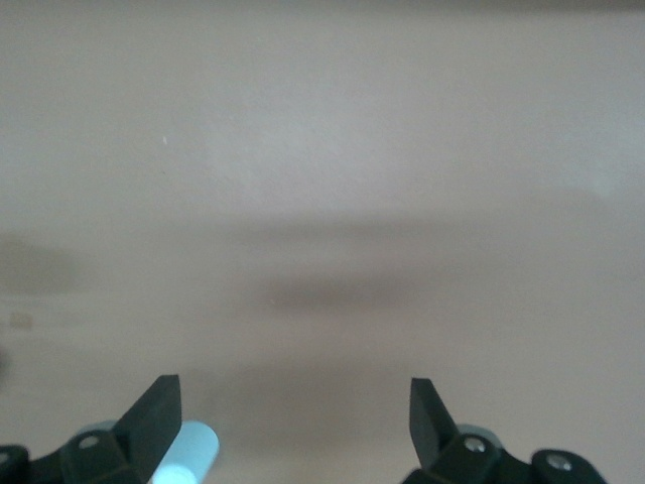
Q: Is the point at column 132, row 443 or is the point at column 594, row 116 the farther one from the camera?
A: point at column 594, row 116
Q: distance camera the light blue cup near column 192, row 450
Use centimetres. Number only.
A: 52.4
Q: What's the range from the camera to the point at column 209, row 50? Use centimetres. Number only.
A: 49.5
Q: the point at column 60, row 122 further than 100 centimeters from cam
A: nope
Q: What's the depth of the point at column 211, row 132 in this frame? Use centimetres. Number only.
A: 51.1
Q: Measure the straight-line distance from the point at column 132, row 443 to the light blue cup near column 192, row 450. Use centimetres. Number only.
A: 48.2
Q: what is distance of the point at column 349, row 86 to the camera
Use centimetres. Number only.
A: 50.8
